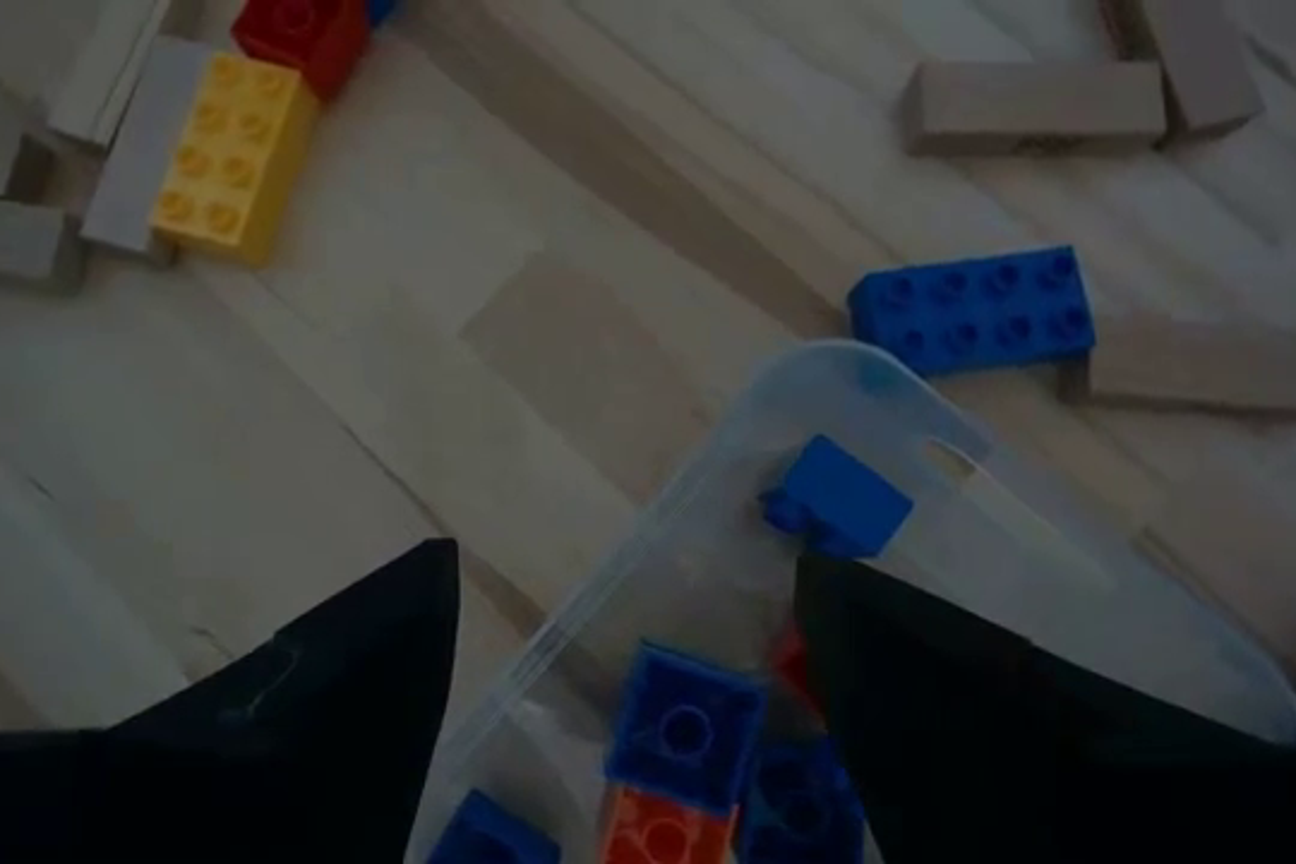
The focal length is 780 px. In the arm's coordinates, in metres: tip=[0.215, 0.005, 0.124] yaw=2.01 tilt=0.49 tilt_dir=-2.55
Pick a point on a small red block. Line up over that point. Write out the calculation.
Small red block: pixel (298, 37)
Spot straight below the gripper: (632, 550)
Offset right in the picture ≈ -0.108 m
Offset up in the picture ≈ 0.166 m
Picture right, in the arm's axes = (cos(yaw), sin(yaw)) = (cos(2.01), sin(2.01)) = (-0.425, 0.905)
Picture up, in the arm's axes = (-sin(yaw), cos(yaw)) = (-0.905, -0.425)
Move = offset right × picture right + offset up × picture up = -0.108 × (-0.425, 0.905) + 0.166 × (-0.905, -0.425) = (-0.104, -0.168) m
New position = tip + move = (0.215, 0.005) + (-0.104, -0.168) = (0.111, -0.163) m
Distance to move = √((-0.104)² + (-0.168)²) = 0.198 m
Lined up to begin with (within 0.02 m)? 0.198 ≥ 0.02, so no
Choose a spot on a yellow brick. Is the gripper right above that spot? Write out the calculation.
Yellow brick: pixel (238, 154)
Spot straight below the gripper: (632, 550)
Offset right in the picture ≈ -0.126 m
Offset up in the picture ≈ 0.127 m
Picture right, in the arm's axes = (cos(yaw), sin(yaw)) = (cos(2.01), sin(2.01)) = (-0.425, 0.905)
Picture up, in the arm's axes = (-sin(yaw), cos(yaw)) = (-0.905, -0.425)
Move = offset right × picture right + offset up × picture up = -0.126 × (-0.425, 0.905) + 0.127 × (-0.905, -0.425) = (-0.061, -0.168) m
New position = tip + move = (0.215, 0.005) + (-0.061, -0.168) = (0.154, -0.163) m
Distance to move = √((-0.061)² + (-0.168)²) = 0.179 m
Lined up (within 0.02 m)? 0.179 ≥ 0.02, so no
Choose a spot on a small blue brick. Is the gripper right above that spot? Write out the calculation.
Small blue brick: pixel (985, 313)
Spot straight below the gripper: (632, 550)
Offset right in the picture ≈ 0.106 m
Offset up in the picture ≈ 0.071 m
Picture right, in the arm's axes = (cos(yaw), sin(yaw)) = (cos(2.01), sin(2.01)) = (-0.425, 0.905)
Picture up, in the arm's axes = (-sin(yaw), cos(yaw)) = (-0.905, -0.425)
Move = offset right × picture right + offset up × picture up = 0.106 × (-0.425, 0.905) + 0.071 × (-0.905, -0.425) = (-0.109, 0.066) m
New position = tip + move = (0.215, 0.005) + (-0.109, 0.066) = (0.106, 0.071) m
Distance to move = √((-0.109)² + 0.066²) = 0.127 m
Lined up (within 0.02 m)? 0.127 ≥ 0.02, so no
